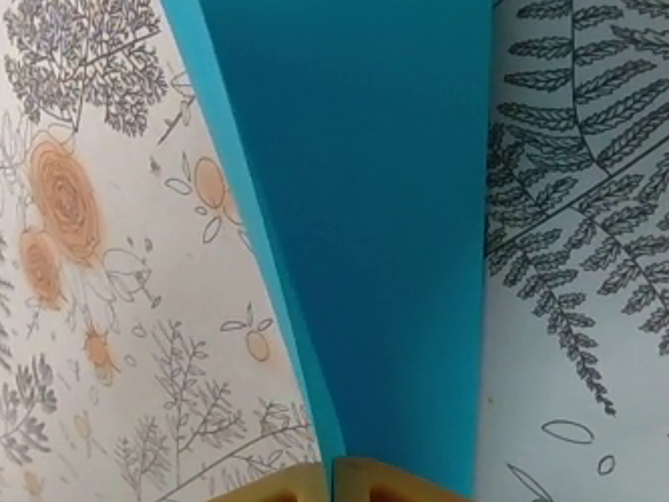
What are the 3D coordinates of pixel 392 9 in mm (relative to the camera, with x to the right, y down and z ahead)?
(8, -34, 110)

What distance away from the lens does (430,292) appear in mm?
130

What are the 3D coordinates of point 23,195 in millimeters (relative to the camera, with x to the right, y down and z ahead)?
(-105, -19, 264)

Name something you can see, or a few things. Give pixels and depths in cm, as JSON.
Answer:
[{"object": "paper", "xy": [368, 137], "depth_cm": 11.7}]

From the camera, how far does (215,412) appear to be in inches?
8.83

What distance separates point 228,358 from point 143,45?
83 millimetres

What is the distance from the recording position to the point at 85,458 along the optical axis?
12.14 inches

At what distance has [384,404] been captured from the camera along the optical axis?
0.443 ft

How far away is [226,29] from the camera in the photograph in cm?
11.2

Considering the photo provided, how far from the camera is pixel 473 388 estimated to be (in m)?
0.147

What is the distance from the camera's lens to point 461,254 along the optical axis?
5.10 inches

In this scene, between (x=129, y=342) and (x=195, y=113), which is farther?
(x=129, y=342)

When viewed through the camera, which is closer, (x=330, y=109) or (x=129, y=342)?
(x=330, y=109)

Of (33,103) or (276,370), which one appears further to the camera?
(33,103)

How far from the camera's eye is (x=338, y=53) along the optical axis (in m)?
0.112

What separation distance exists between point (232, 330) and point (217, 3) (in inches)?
4.26

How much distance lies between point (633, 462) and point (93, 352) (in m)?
0.188
